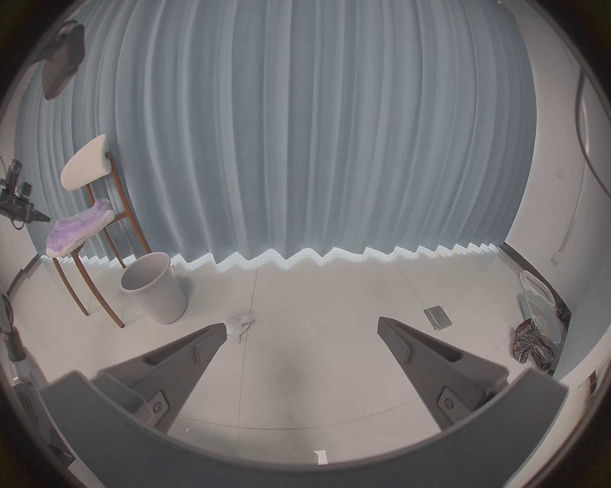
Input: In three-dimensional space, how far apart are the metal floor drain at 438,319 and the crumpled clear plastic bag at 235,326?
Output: 33.8 inches
